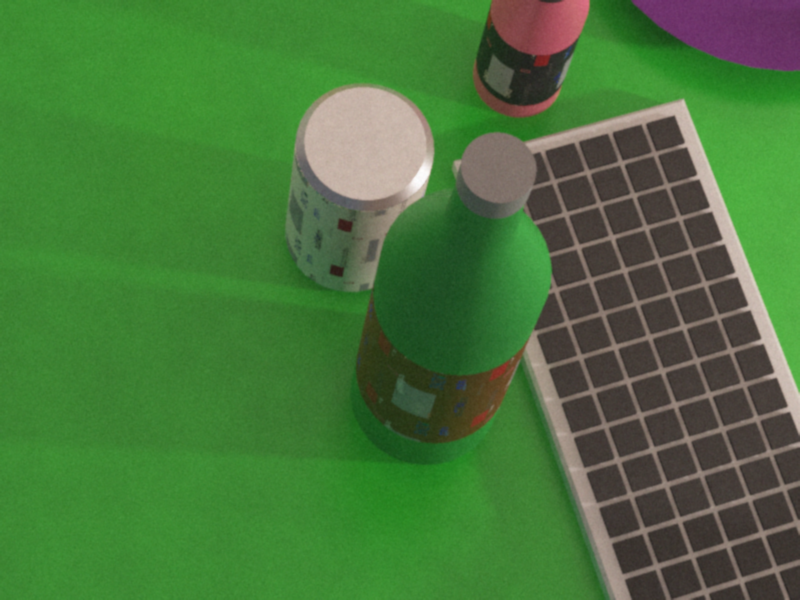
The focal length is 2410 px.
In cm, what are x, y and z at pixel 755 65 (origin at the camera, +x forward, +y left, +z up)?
(128.7, -18.9, 12.5)

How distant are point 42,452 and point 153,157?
16.9cm

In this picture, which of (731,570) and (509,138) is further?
(731,570)

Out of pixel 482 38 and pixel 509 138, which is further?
pixel 482 38

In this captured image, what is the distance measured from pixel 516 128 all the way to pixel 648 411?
0.173 metres

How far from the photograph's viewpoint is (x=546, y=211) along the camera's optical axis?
1.255 m

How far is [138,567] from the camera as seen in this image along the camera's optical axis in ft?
3.908

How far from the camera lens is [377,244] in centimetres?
118.3

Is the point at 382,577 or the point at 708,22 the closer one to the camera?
the point at 382,577

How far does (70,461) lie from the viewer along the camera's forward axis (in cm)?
120.6

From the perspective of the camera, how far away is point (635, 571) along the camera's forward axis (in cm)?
119.8

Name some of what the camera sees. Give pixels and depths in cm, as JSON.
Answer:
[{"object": "bottle", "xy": [452, 308], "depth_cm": 102.8}]

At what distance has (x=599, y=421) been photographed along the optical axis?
1219mm

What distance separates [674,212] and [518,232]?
0.869ft

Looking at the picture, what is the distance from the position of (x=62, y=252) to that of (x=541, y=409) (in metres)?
0.259

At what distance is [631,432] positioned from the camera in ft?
3.999

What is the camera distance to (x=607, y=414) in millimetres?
1221

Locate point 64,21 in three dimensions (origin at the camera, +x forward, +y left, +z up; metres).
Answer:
(1.285, 0.179, 0.148)
